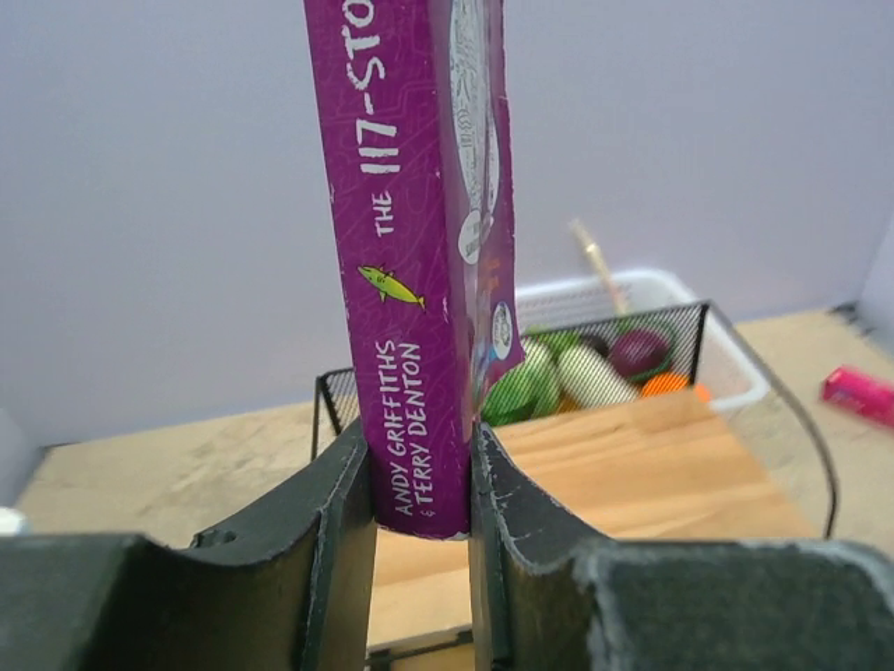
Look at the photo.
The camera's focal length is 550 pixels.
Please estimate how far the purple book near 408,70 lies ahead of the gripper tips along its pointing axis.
0.6 inches
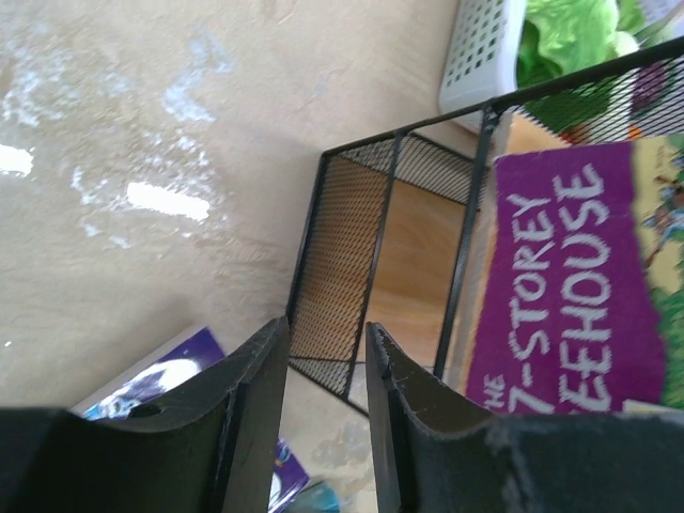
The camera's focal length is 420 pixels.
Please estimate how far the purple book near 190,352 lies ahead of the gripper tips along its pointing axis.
1.6 inches
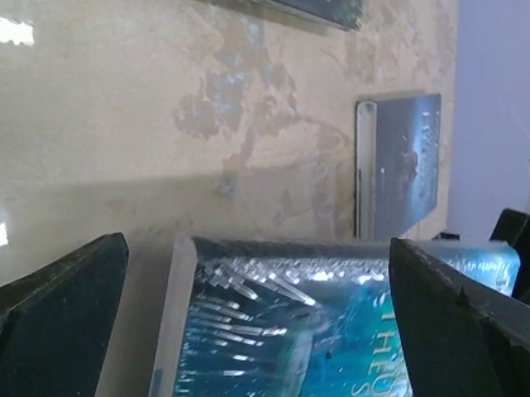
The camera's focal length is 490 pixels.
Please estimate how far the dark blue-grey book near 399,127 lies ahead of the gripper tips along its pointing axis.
11.1 inches
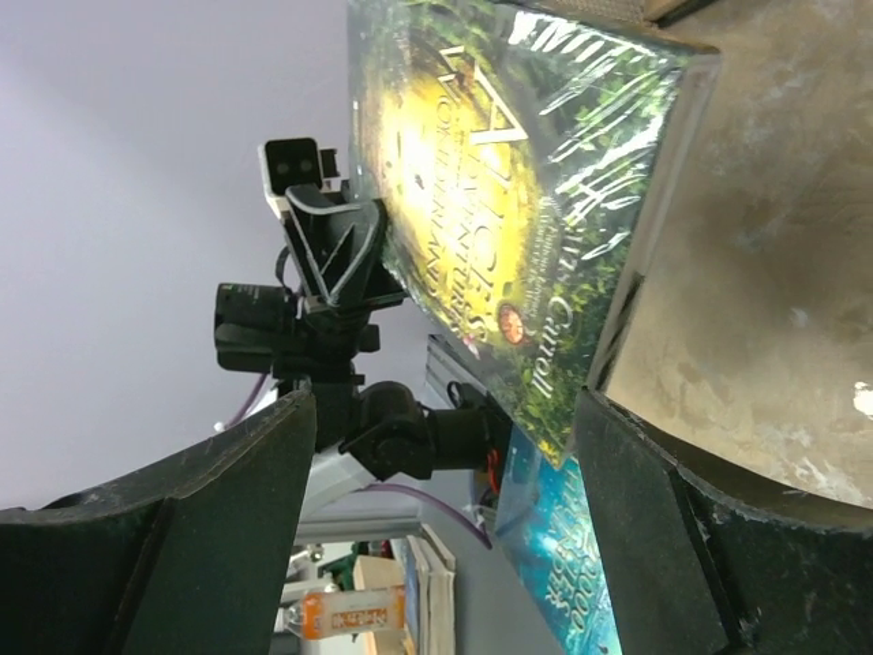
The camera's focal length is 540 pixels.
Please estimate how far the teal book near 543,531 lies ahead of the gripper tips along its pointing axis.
2.2 inches
